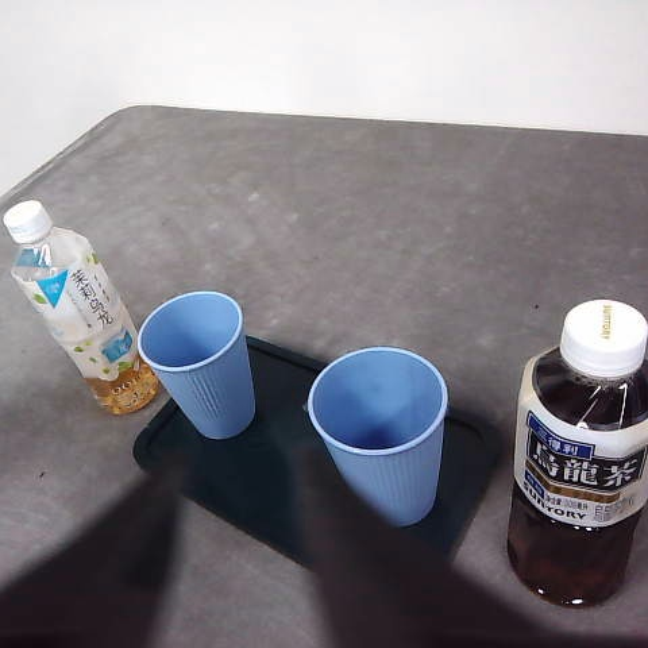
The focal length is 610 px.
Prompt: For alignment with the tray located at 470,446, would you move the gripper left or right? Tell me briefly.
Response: The tray located at 470,446? right.

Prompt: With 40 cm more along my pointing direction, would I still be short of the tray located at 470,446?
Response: No

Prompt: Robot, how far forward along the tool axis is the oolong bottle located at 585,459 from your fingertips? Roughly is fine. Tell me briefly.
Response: Around 11 cm forward.

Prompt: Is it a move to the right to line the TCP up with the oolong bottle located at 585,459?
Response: Yes

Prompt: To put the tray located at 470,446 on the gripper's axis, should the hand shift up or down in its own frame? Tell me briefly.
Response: Move down.

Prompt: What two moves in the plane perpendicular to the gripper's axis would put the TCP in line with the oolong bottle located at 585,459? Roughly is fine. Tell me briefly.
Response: Go 14 cm right and 7 cm down.

